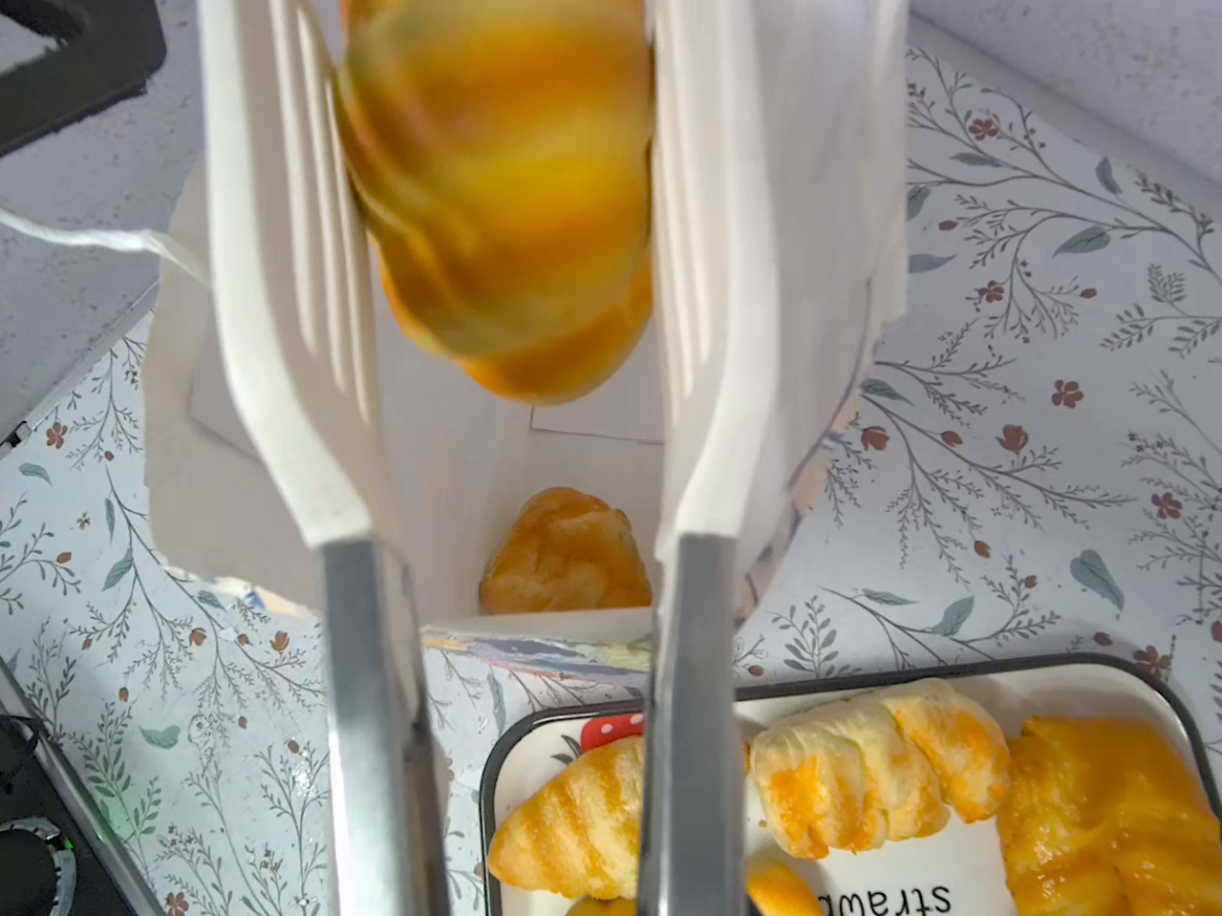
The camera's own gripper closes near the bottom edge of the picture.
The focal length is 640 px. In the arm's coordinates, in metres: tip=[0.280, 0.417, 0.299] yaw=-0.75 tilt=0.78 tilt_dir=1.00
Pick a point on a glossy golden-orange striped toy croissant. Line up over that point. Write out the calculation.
Glossy golden-orange striped toy croissant: at (502, 183)
Where the gripper would land: (625, 783)
Offset right in the picture ≈ 0.000 m
Offset up in the picture ≈ 0.089 m
Picture right, in the arm's axes = (cos(yaw), sin(yaw)) = (cos(-0.75), sin(-0.75)) = (0.732, -0.682)
Picture up, in the arm's axes = (-sin(yaw), cos(yaw)) = (0.682, 0.732)
Move = offset right · picture right + offset up · picture up = 0.000 · (0.732, -0.682) + 0.089 · (0.682, 0.732) = (0.061, 0.065) m
Goal = tip + move = (0.280, 0.417) + (0.061, 0.065) = (0.341, 0.482) m
Distance to move = √(0.061² + 0.065²) = 0.089 m
Lined up before the move (within 0.02 m)? 0.089 ≥ 0.02, so no
